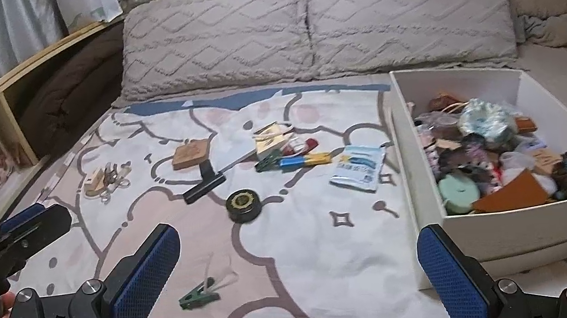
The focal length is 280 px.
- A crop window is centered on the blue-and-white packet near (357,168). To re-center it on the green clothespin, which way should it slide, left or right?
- Left.
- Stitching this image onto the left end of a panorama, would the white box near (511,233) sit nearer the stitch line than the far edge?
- Yes.
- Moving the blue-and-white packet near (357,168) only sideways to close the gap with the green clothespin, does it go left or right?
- Left.
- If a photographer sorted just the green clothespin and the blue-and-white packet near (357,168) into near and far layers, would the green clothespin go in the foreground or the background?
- The foreground.
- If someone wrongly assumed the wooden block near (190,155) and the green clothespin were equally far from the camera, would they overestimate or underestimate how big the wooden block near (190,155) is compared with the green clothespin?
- Underestimate.
